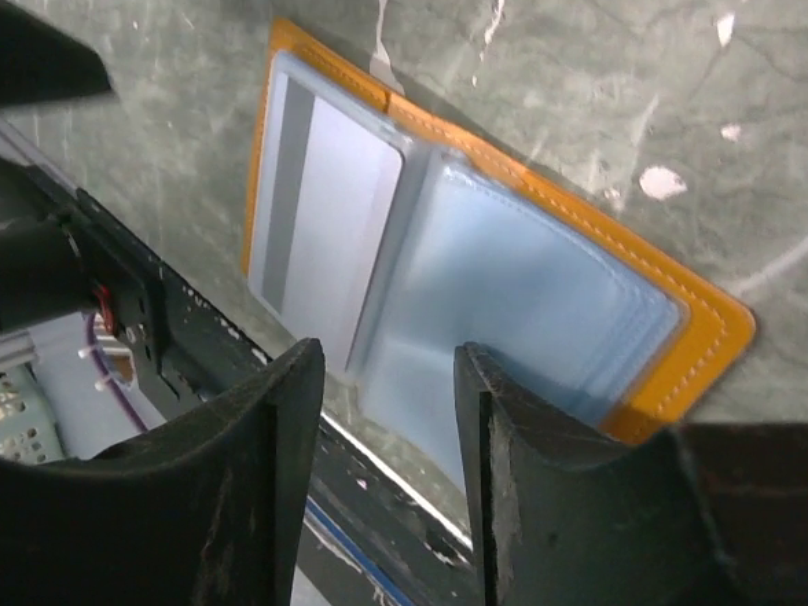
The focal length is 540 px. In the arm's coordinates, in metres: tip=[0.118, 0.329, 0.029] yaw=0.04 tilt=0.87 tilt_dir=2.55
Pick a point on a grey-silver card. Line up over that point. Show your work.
Grey-silver card: pixel (324, 223)
Spot straight below the gripper: (419, 336)
Error right in the image: about -0.038 m
Error up in the image: about 0.027 m
Image right, in the arm's axes = (cos(yaw), sin(yaw)) = (cos(0.04), sin(0.04)) = (0.999, 0.040)
Image up, in the arm's axes = (-sin(yaw), cos(yaw)) = (-0.040, 0.999)
Move = error right * image right + error up * image up = -0.038 * (0.999, 0.040) + 0.027 * (-0.040, 0.999) = (-0.039, 0.025) m
Target = tip + move = (0.118, 0.329) + (-0.039, 0.025) = (0.079, 0.354) m
Length of the move = sqrt((-0.039)^2 + 0.025^2) = 0.046 m
Lined up already (within 0.02 m)? 0.046 >= 0.02, so no
